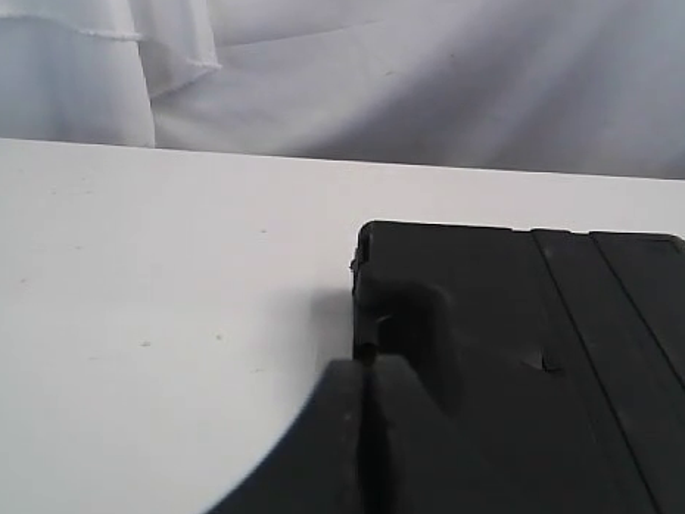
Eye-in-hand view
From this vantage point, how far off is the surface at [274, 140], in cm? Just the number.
93.1
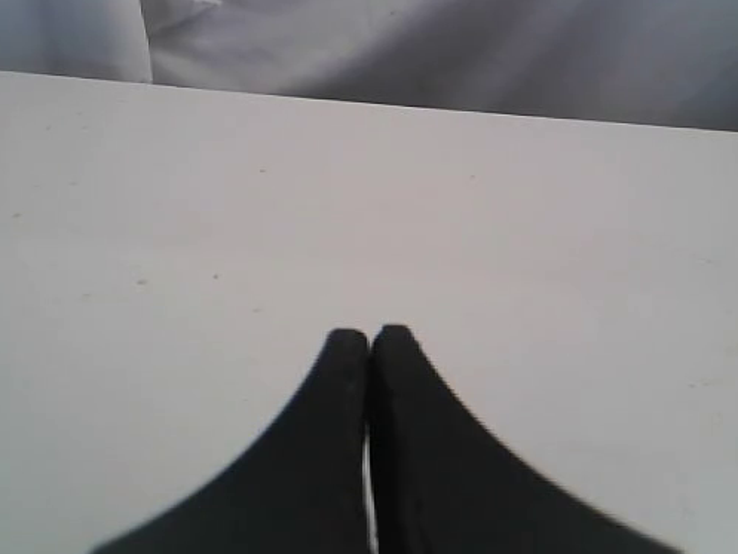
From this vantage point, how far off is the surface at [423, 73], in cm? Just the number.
88.3
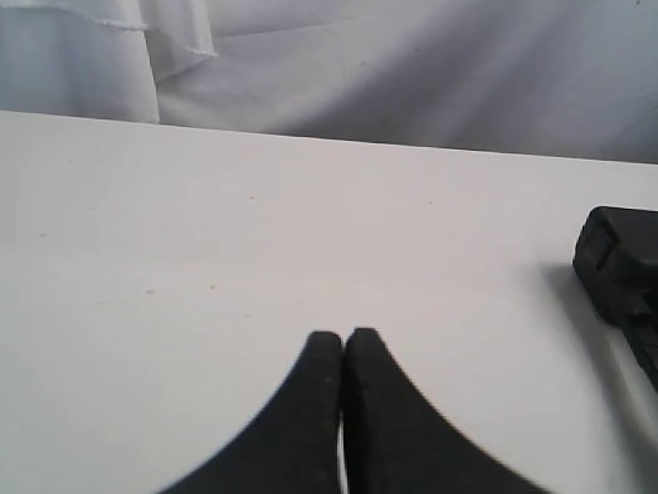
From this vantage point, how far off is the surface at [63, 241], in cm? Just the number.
48.6
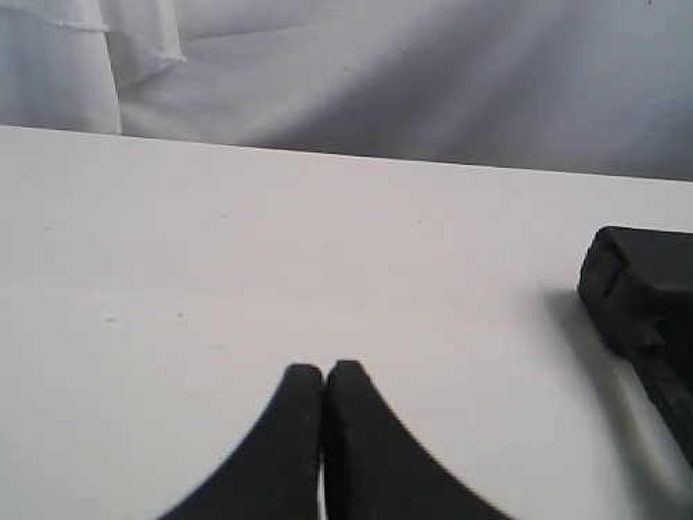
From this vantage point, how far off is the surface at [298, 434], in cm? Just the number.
8.9
